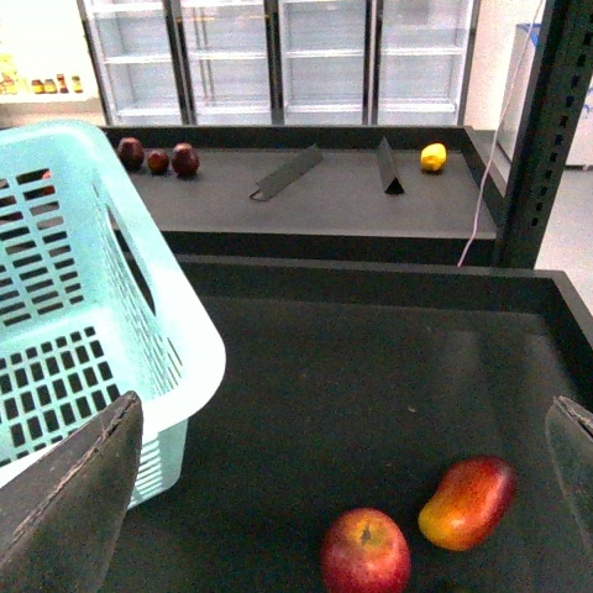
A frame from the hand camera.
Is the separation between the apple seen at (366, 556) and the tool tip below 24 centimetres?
no

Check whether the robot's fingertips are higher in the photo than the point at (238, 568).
yes

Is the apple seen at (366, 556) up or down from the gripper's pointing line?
down

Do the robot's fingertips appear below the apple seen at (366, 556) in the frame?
no

